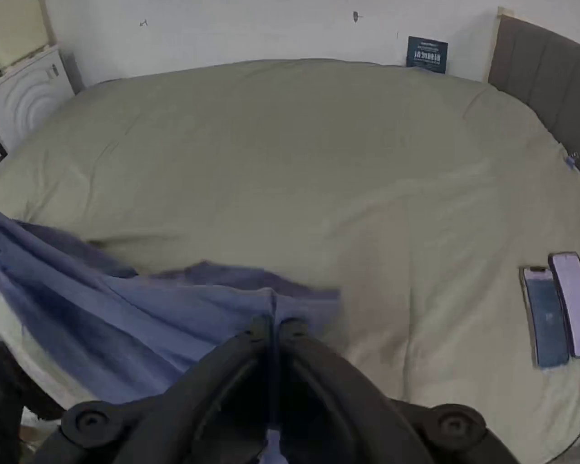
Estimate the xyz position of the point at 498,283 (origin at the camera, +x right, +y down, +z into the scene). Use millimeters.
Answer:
(258, 70, 251)

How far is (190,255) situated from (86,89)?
1508 millimetres

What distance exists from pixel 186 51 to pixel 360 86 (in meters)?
0.847

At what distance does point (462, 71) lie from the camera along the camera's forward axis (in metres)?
0.787

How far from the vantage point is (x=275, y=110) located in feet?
1.769

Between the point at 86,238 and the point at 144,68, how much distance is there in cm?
116.5

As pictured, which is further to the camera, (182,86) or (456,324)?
(182,86)

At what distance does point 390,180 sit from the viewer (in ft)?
1.206

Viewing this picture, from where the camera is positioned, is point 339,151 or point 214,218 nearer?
point 214,218

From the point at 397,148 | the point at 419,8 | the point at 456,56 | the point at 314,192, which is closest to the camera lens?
the point at 314,192

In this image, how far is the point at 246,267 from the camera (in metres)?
0.292

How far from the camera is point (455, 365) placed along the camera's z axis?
20.7cm

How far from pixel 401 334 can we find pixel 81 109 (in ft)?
4.199

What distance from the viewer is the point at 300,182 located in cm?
37.7

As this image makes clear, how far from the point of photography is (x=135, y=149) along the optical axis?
473mm

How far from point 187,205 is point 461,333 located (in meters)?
0.388

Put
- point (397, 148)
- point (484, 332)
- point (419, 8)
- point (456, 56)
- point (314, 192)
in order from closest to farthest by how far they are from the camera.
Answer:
point (484, 332), point (314, 192), point (397, 148), point (419, 8), point (456, 56)

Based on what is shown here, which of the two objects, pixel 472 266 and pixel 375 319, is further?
pixel 472 266

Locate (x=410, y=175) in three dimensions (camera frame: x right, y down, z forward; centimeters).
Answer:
(19.1, -8.5, 37.2)

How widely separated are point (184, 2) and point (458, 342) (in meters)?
1.363

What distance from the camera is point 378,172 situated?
1.251 feet

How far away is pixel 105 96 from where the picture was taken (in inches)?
32.46

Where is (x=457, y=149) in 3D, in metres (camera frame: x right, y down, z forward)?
(0.319, -0.148, 0.406)
